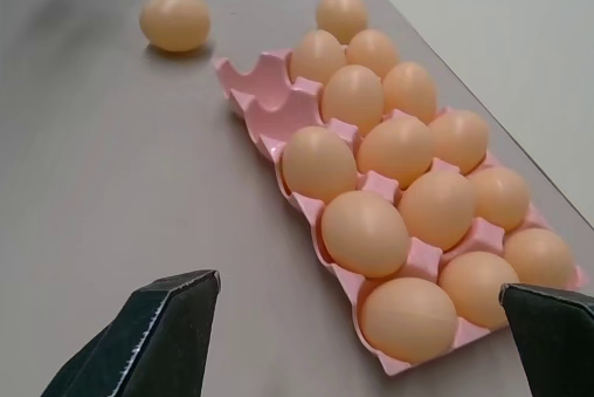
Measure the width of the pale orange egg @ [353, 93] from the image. 3.8cm.
